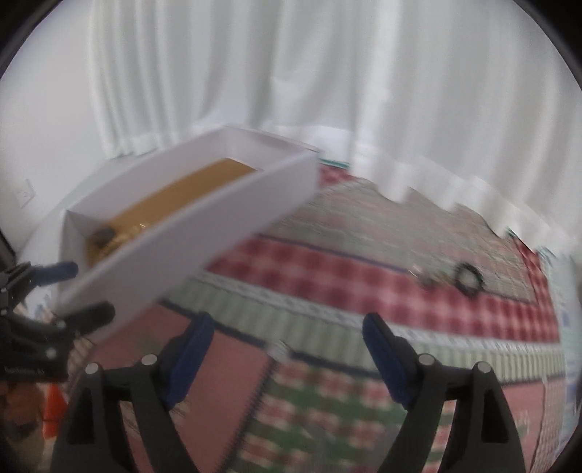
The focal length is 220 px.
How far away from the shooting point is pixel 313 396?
19.7 centimetres

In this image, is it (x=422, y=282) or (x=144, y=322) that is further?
(x=422, y=282)

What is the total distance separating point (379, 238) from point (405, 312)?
13.8 cm

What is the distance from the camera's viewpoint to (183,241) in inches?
10.43

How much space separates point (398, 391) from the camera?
0.065m

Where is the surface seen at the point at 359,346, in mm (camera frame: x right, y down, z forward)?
(84, 111, 234)

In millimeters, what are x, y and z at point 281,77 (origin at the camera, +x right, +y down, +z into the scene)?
(-13, -396, 397)

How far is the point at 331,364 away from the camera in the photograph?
221 mm

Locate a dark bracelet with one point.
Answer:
(468,279)

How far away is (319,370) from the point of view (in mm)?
217

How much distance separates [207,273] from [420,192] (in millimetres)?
482

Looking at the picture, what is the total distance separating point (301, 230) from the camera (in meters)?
0.367

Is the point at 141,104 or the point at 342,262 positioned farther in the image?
the point at 141,104

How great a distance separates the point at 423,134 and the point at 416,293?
0.286 m

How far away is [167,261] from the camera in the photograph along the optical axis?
0.260m

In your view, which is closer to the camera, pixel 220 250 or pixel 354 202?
pixel 220 250

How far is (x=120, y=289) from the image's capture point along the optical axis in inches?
8.61

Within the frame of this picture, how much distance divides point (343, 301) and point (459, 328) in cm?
18.0
